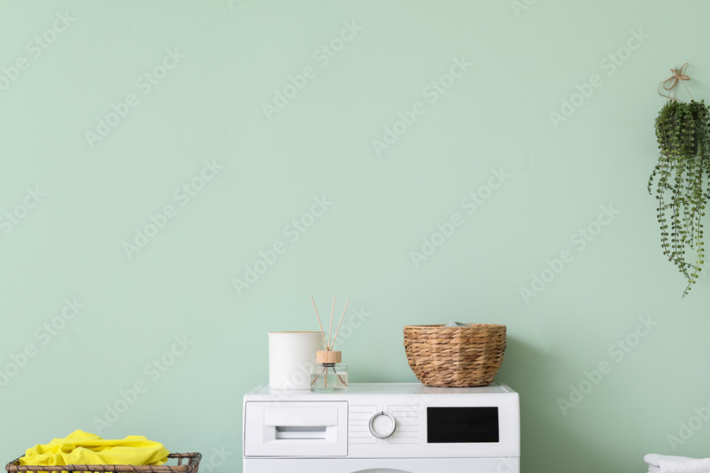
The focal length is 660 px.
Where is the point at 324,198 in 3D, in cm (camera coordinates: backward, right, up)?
(-221, -10, 13)

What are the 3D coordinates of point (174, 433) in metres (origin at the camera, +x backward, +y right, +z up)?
(-2.16, -0.59, -0.65)

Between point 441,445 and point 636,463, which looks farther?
point 636,463

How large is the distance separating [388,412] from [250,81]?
3.92 ft

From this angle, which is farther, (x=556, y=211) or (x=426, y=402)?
(x=556, y=211)

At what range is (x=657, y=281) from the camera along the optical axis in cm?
214

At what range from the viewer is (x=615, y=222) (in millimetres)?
2164

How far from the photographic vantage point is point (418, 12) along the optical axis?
2.25 meters

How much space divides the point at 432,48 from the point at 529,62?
0.33 meters

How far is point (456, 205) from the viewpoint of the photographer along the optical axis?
7.18 feet

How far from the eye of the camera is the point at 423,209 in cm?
219

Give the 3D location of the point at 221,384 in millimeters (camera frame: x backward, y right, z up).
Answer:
(-2166, -438, -486)

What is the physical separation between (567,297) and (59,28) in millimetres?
1947

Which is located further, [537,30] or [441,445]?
[537,30]

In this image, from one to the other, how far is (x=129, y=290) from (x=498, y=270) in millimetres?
1228

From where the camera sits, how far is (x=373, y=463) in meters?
1.75

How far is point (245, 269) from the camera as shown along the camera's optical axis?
2196 mm

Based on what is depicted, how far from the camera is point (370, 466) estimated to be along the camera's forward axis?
1747mm

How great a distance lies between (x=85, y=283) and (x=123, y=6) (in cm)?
96

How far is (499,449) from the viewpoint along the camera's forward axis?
1731 mm

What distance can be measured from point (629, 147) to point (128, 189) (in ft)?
5.52
